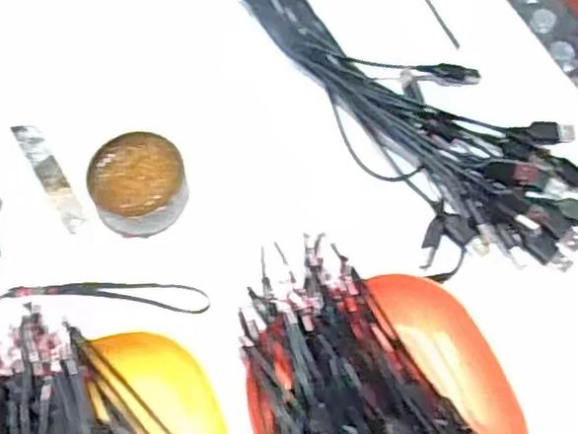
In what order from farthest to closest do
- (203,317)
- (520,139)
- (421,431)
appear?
(520,139) → (203,317) → (421,431)

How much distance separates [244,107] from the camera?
1.462 feet

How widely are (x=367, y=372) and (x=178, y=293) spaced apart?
0.418 ft

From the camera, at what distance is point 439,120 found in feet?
1.39

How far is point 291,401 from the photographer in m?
0.32

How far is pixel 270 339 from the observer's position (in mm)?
336

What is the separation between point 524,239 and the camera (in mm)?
396

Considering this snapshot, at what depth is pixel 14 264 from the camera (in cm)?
39.0

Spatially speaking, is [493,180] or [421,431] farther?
[493,180]

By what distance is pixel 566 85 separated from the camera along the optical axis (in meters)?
0.44

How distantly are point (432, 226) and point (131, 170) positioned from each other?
20.0 centimetres

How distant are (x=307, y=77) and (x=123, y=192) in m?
0.16

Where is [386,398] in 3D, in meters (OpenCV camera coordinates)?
(0.052, 0.098, 0.331)

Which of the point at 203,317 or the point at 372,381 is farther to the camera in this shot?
the point at 203,317

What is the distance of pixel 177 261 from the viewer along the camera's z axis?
39.2 cm

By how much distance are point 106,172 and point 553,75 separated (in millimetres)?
325

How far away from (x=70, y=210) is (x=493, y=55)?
0.33 m

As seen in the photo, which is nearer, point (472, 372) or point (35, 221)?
point (472, 372)

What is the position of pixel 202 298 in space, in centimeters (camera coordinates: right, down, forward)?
(-5.4, 5.1, 38.4)

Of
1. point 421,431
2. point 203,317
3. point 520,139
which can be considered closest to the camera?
point 421,431

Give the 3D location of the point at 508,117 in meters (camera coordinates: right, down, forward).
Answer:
(0.157, -0.071, 0.440)

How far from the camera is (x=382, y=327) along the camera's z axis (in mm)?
353

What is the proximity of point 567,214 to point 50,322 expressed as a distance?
1.074 ft
